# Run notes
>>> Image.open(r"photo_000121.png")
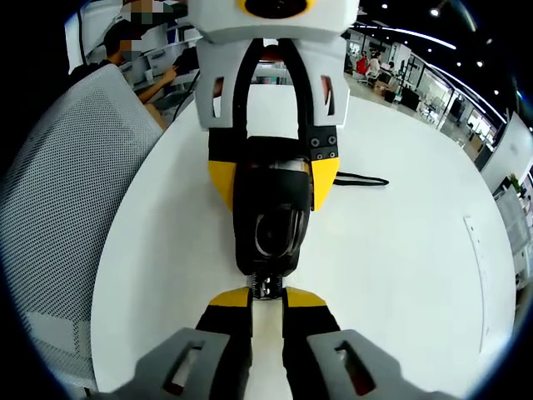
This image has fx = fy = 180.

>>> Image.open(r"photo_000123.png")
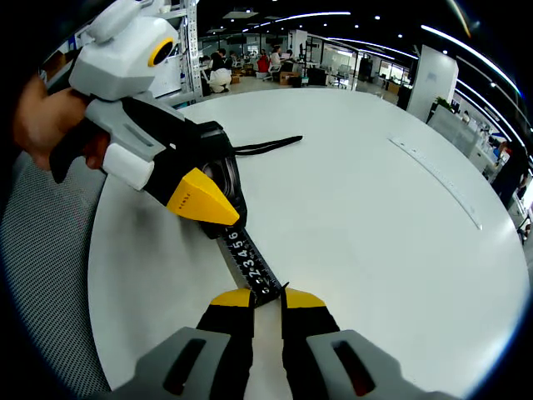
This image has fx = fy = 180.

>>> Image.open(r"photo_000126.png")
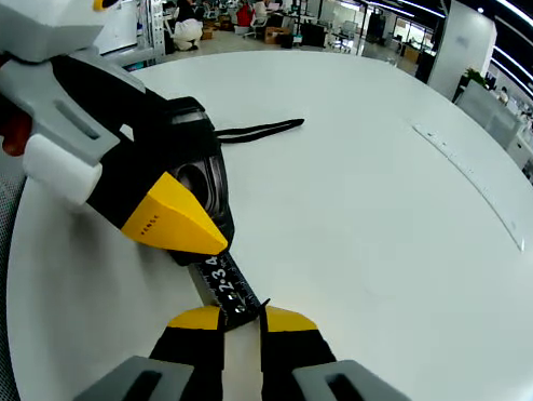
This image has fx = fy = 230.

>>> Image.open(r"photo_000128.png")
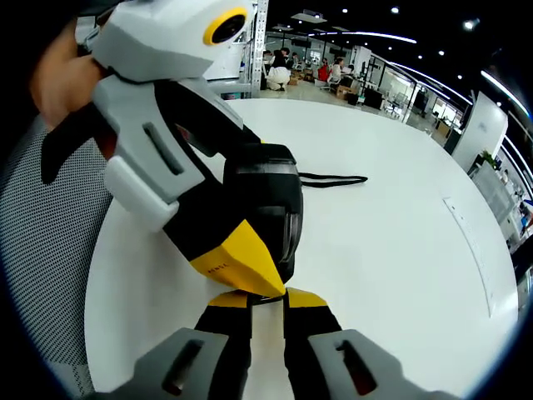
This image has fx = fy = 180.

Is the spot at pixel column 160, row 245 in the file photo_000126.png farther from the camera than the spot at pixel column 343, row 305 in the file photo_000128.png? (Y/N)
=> N.
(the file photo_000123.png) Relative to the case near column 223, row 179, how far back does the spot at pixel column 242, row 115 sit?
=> 0.223 meters.
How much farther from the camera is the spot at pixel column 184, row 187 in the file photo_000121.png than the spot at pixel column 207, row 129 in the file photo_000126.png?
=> 0.079 meters.
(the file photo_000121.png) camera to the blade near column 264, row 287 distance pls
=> 0.120 meters.
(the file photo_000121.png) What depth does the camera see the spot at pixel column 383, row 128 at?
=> 0.310 meters.
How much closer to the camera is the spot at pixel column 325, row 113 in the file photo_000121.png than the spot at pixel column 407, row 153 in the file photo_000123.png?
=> 0.181 meters.
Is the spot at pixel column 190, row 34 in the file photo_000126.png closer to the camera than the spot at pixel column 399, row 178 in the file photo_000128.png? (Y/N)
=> N.
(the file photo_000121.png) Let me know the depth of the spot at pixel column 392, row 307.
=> 0.115 meters.
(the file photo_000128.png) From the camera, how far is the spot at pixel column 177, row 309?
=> 0.105 meters.
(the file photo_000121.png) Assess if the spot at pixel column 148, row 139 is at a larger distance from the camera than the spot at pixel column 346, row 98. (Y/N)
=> Y.
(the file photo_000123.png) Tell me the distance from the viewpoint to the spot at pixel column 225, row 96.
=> 0.477 meters.
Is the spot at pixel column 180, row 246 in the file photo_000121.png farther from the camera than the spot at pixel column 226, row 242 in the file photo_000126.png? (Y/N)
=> Y.
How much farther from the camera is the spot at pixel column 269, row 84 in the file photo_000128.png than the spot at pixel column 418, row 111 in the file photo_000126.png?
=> 2.407 meters.
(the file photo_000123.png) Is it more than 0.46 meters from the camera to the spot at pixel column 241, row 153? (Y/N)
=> N.
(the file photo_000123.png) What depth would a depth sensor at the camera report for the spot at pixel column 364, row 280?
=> 0.126 meters.
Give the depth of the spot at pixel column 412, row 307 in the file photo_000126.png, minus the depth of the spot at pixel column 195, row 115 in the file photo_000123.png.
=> -0.243 meters.
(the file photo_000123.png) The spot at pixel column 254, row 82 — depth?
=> 3.615 meters.
